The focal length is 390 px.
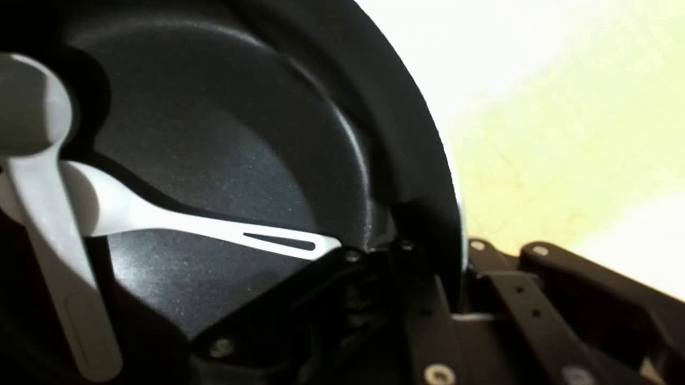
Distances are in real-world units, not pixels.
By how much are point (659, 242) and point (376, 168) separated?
0.18 metres

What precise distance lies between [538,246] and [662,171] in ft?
0.54

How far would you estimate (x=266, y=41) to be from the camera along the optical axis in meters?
0.17

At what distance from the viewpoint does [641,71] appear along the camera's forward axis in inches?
8.70

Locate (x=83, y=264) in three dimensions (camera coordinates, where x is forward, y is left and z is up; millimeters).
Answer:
(171, 114, -31)

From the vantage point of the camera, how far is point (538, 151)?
0.22 metres

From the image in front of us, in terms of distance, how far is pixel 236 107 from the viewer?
18.5 centimetres

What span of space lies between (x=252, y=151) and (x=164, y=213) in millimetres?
49

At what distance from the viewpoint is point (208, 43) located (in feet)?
0.59

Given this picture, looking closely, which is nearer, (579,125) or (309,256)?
(309,256)

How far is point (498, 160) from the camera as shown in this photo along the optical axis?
0.21 m

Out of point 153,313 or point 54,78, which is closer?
point 54,78

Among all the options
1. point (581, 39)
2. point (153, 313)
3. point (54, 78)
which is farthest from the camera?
point (581, 39)

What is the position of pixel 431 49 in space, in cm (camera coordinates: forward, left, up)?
(20.2, -4.5, 7.4)

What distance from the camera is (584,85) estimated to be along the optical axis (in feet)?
0.71

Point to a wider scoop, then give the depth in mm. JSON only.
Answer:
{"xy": [63, 240], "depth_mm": 167}

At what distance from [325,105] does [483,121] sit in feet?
0.29

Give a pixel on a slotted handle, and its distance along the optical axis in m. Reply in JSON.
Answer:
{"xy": [214, 226], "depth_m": 0.185}

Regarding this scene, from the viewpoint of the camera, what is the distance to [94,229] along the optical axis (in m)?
0.17
